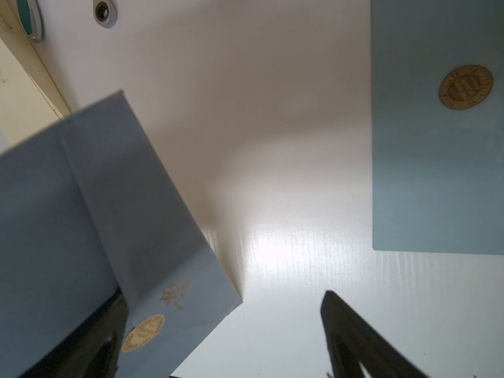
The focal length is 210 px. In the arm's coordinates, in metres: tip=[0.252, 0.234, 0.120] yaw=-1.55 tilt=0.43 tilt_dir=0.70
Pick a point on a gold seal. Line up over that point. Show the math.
Gold seal: pixel (465, 88)
Going straight down, the gripper lands at: (256, 225)
Gap right in the picture ≈ 0.143 m
Gap up in the picture ≈ 0.107 m
Picture right, in the arm's axes = (cos(yaw), sin(yaw)) = (cos(-1.55), sin(-1.55)) = (0.021, -1.000)
Picture up, in the arm's axes = (-sin(yaw), cos(yaw)) = (1.000, 0.021)
Move = gap right · picture right + gap up · picture up = 0.143 · (0.021, -1.000) + 0.107 · (1.000, 0.021) = (0.110, -0.141) m
Goal = tip + move = (0.252, 0.234) + (0.110, -0.141) = (0.362, 0.093) m
Length of the move = √(0.110² + (-0.141)²) = 0.179 m
Lined up before moving (within 0.02 m)? 0.179 ≥ 0.02, so no
